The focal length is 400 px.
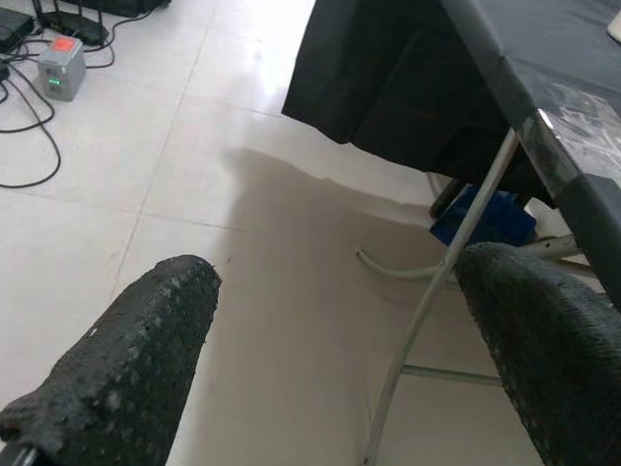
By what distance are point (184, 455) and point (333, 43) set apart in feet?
2.619

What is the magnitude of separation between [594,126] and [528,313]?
0.222 metres

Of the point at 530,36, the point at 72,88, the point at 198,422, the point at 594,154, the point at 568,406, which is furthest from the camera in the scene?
the point at 72,88

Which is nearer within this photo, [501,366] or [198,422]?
[501,366]

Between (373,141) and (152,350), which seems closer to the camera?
(152,350)

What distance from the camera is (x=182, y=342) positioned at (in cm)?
7.7

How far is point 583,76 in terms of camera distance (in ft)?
0.949

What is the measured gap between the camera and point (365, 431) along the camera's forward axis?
771 mm

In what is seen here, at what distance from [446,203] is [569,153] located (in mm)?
1003

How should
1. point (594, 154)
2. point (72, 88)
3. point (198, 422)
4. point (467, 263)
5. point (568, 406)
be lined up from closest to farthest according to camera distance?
point (568, 406)
point (467, 263)
point (594, 154)
point (198, 422)
point (72, 88)

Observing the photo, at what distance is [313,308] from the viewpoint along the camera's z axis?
893 millimetres

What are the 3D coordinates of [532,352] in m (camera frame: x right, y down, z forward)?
(0.041, 0.022, 0.073)

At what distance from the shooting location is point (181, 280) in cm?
8.2

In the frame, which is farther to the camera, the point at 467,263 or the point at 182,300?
the point at 467,263

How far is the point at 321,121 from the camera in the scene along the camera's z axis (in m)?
0.899

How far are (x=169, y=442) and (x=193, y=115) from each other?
1228 millimetres

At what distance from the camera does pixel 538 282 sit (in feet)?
0.253

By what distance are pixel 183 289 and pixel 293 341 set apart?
784 millimetres

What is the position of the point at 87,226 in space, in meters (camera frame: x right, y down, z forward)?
(-0.484, -0.015, 0.860)

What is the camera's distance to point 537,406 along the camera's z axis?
7.1 cm

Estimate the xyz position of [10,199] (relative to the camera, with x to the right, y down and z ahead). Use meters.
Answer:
(-0.643, -0.072, 0.851)

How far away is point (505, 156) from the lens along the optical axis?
56.4 centimetres

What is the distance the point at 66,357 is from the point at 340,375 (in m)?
0.814
